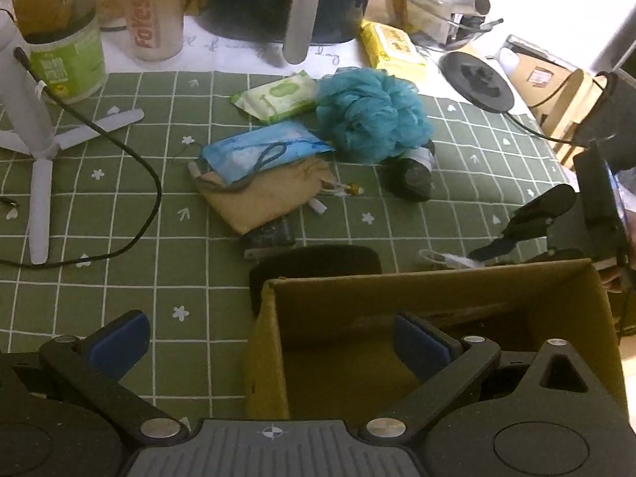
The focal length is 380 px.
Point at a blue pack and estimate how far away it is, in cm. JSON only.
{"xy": [254, 147], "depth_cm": 39.2}
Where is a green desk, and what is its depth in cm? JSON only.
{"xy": [121, 245], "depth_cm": 34.7}
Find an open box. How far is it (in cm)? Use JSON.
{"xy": [428, 285], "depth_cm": 20.4}
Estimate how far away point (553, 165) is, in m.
0.518
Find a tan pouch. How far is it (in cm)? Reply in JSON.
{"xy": [270, 193], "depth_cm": 35.8}
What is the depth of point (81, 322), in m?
0.307
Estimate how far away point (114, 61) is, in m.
0.467
